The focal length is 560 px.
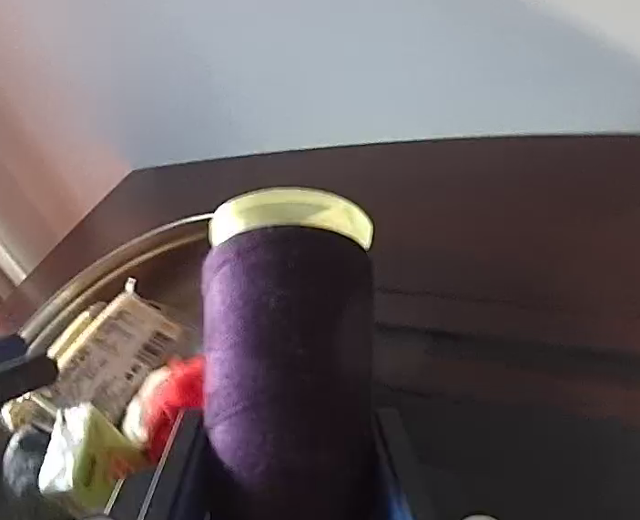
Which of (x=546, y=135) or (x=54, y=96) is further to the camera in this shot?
(x=54, y=96)

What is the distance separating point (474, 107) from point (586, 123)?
0.096m

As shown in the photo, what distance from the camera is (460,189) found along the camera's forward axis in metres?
0.414

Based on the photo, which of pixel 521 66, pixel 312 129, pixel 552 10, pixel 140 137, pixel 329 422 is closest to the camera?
pixel 329 422

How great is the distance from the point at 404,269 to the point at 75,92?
1.889ft

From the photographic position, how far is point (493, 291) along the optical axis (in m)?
0.319

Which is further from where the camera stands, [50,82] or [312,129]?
[50,82]

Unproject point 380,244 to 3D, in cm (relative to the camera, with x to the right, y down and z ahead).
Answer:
(4.3, -1.1, 40.0)

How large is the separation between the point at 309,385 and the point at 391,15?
0.391m

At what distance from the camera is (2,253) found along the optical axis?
1288mm

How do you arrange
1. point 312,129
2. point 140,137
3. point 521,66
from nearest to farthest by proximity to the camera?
point 521,66 → point 312,129 → point 140,137

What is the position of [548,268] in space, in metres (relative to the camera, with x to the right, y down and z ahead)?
(0.138, 0.004, 0.316)

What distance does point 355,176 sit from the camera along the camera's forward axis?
0.494 meters

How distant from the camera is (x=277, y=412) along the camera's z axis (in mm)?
101

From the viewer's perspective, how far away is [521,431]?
0.794 feet

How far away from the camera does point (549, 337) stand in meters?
0.277

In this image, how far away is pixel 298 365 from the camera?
4.16 inches

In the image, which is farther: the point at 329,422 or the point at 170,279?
the point at 170,279

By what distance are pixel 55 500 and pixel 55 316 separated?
201mm

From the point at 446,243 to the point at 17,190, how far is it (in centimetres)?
99.1

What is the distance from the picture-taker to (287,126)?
0.568 m

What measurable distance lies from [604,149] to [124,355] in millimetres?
373

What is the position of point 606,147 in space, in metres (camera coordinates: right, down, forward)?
(0.219, -0.087, 0.380)
